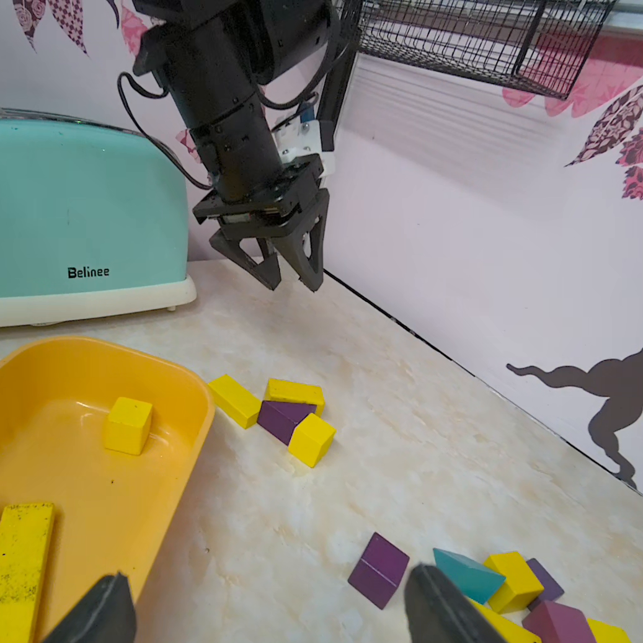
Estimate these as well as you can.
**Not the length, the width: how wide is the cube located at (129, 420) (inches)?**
Best guess: 1.4 inches.

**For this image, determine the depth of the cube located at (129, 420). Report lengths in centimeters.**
That's 34.0 centimeters.

